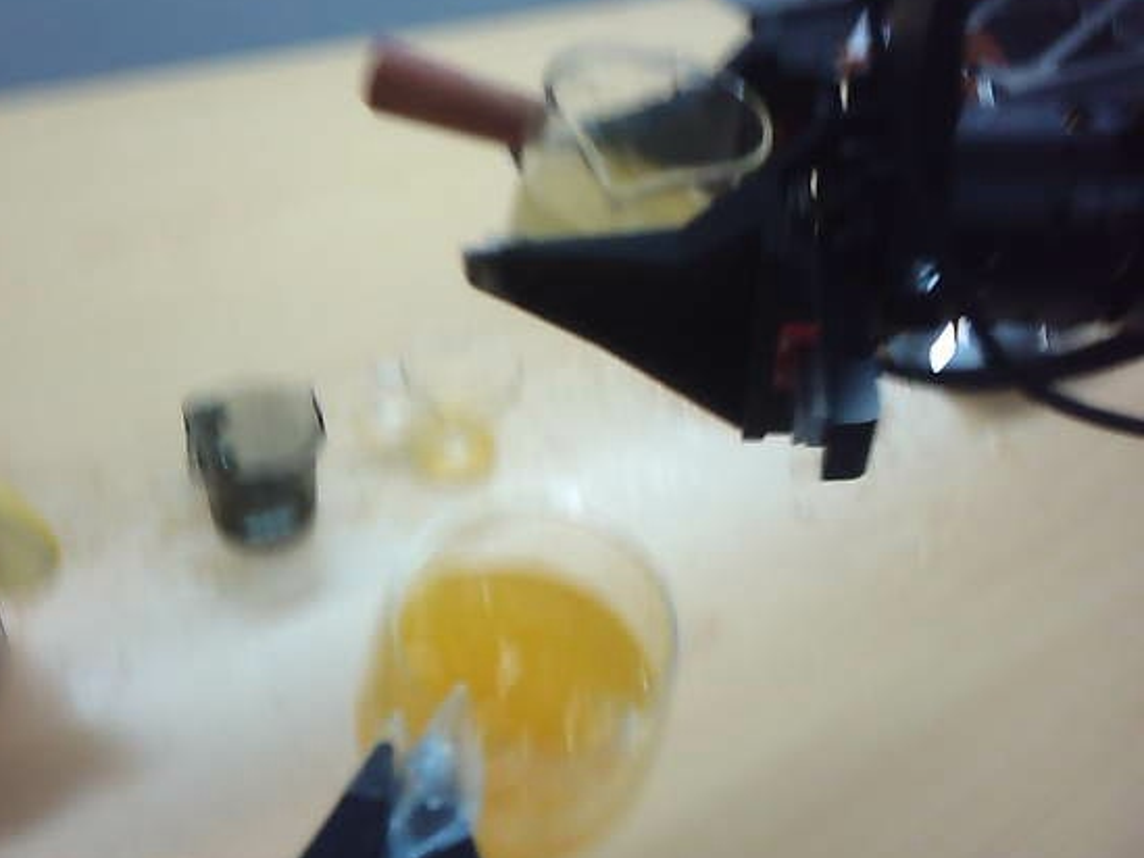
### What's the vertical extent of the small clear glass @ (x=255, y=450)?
5.7 cm

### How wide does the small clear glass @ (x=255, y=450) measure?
5.5 cm

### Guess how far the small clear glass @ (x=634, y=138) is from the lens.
24.4 cm

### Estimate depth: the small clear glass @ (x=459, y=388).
53.2 cm

